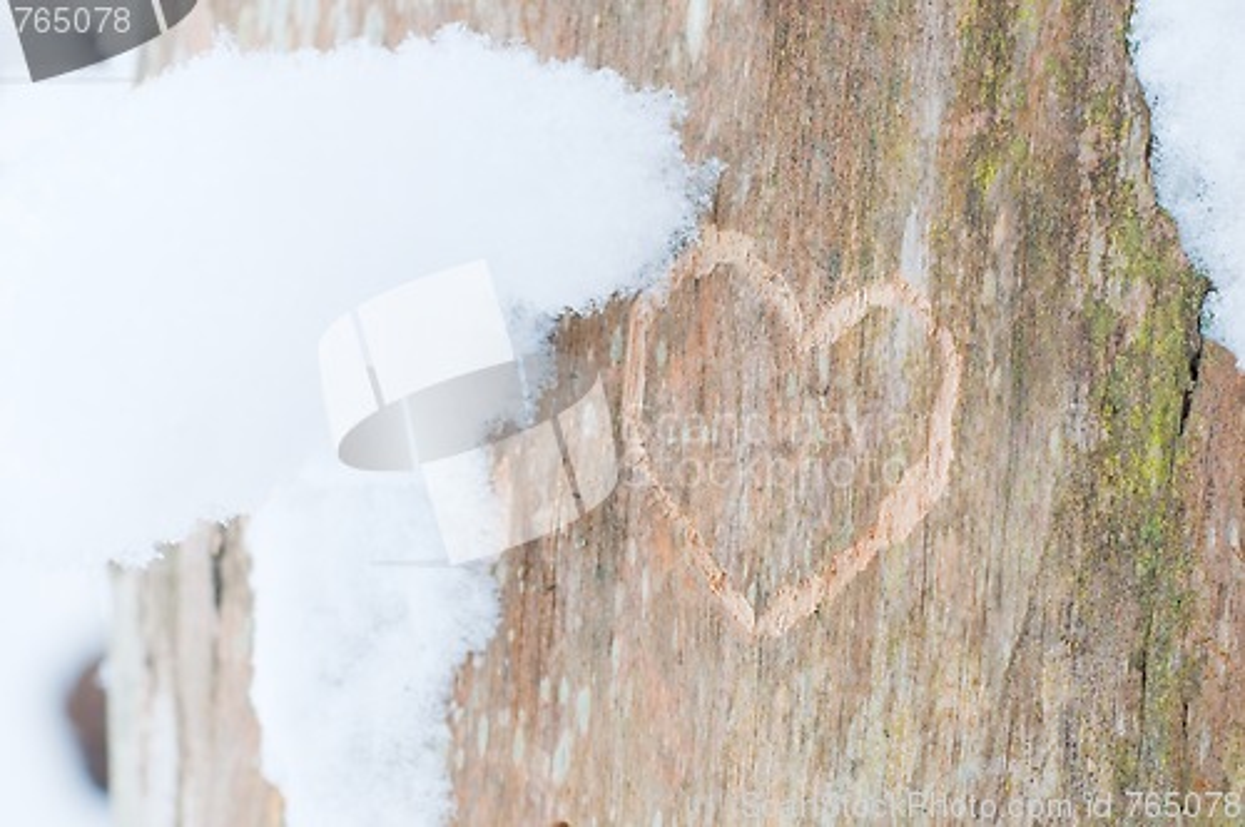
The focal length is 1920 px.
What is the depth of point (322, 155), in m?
0.422
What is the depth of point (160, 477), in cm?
42.3
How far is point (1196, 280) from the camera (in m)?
0.385
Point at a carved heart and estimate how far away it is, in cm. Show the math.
Location: (803, 337)
Edges: (748, 237), (827, 596)
Apparent size = √((827 − 748)² + (596 − 237)²) = 368 px
Physical size ≈ 7.7 cm
Distance = focal length × physical size / apparent size = 1920 × 7.7 / 368 = 40.2 cm
